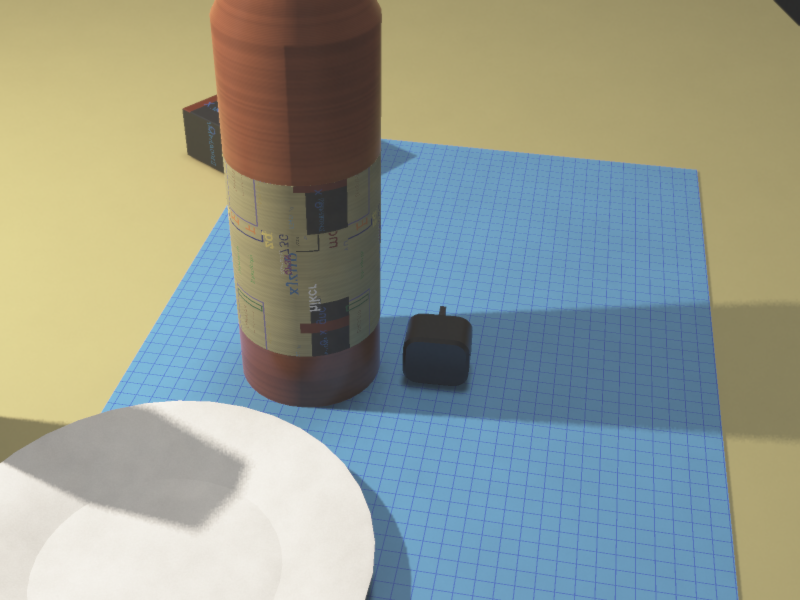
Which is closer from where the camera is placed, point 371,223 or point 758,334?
point 371,223

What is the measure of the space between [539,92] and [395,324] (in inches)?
15.57

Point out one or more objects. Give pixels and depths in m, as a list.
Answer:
- charger [437, 349]: 0.641 m

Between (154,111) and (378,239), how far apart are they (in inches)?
17.24

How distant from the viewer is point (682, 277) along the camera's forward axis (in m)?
0.760

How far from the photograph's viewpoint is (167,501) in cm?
57.3

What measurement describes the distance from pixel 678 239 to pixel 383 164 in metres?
0.252

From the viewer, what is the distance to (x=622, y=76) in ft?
3.427

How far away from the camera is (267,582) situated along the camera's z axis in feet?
1.739

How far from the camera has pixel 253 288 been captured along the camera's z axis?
0.602 m

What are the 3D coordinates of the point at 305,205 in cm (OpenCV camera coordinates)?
(-5.0, -5.0, 55.7)

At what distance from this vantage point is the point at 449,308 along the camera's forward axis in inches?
28.57

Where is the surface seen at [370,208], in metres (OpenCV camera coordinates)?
(-0.016, -0.051, 0.585)

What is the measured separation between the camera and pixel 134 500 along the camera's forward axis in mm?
573

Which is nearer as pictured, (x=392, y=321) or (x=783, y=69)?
(x=392, y=321)

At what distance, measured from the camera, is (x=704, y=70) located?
3.475 feet

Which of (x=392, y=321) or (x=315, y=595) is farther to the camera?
(x=392, y=321)

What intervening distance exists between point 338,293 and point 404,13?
656 mm
